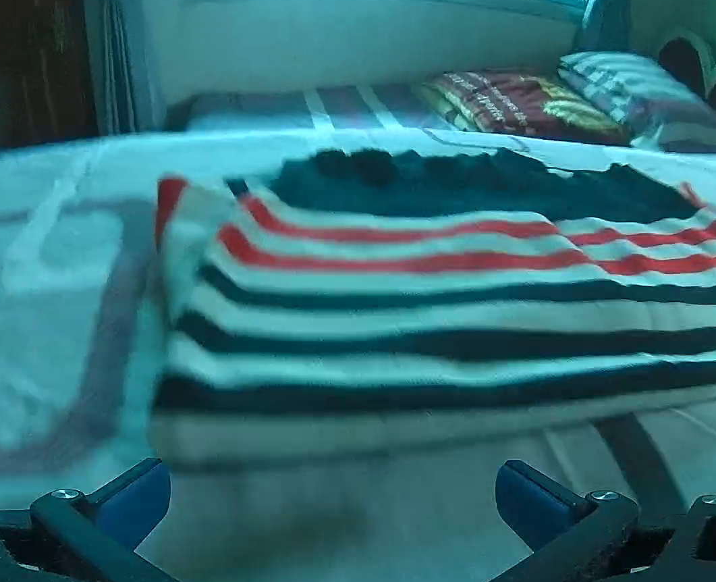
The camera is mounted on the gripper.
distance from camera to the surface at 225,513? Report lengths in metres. 0.156 metres
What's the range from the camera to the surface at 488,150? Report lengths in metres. 0.461 metres
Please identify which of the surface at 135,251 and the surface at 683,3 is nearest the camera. the surface at 135,251
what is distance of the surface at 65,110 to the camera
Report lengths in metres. 1.558 metres
